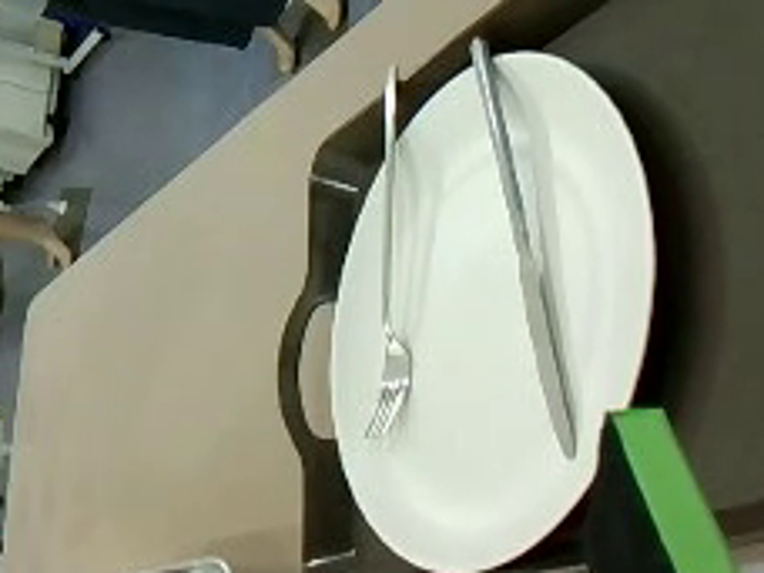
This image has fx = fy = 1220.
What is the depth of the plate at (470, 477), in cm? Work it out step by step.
Real span ≈ 25.2 cm
Opposite edges: (456, 571), (530, 53)
Span in the image = √((530 − 456)² + (571 − 53)²) = 523 px
Distance from the camera = focal length × real span / span in the image = 1220 × 25.2 / 523 = 58.8 cm
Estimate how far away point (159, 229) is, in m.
1.063
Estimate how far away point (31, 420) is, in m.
1.272
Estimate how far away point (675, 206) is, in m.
0.507
